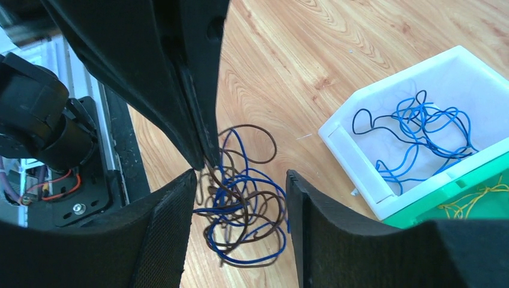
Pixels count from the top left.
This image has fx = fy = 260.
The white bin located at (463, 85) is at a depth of 0.295 m.
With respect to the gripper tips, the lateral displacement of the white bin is 0.249 m right.
